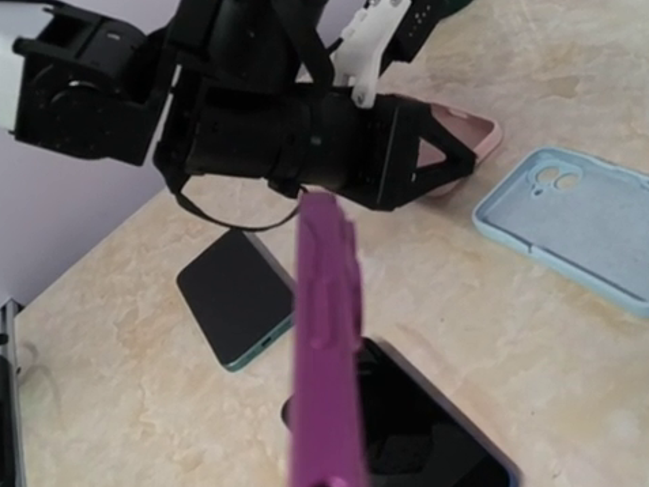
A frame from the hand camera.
### 17 cm — is the purple phone seen at (327, 387) closer than that to the camera?
Yes.

### Tell me the distance between the camera and the point at (512, 74). Use cm.
54.3 cm, roughly.

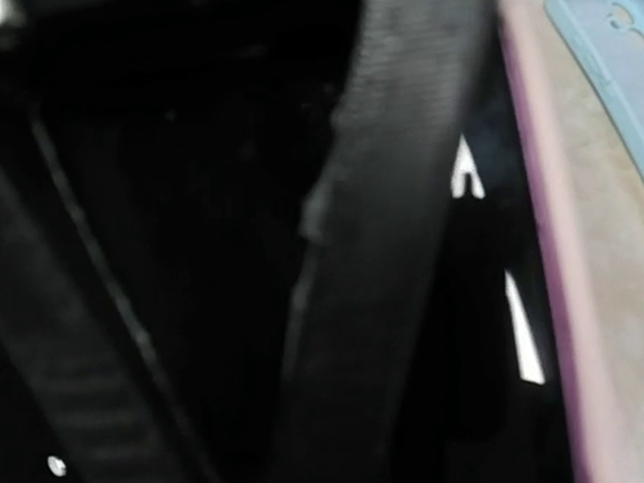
### 3 cm — is the point at (224, 309) closer than that to the camera?
No.

### Tell me the distance between the camera and the point at (16, 410). Use cm.
7.8 cm, roughly.

